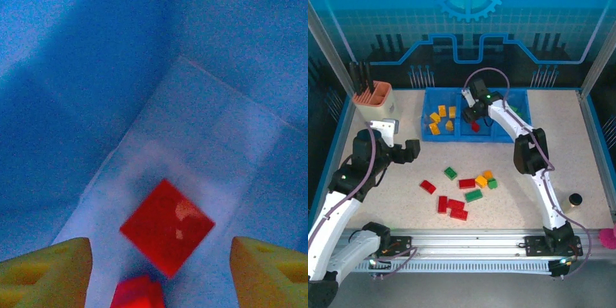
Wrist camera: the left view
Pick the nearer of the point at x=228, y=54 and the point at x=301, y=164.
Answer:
The point at x=228, y=54
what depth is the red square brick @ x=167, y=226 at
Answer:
4.4 inches
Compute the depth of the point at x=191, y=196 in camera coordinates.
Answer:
6.0 inches
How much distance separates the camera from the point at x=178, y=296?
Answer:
5.7 inches
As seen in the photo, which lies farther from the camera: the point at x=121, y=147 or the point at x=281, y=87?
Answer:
The point at x=121, y=147
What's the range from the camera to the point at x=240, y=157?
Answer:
6.1 inches
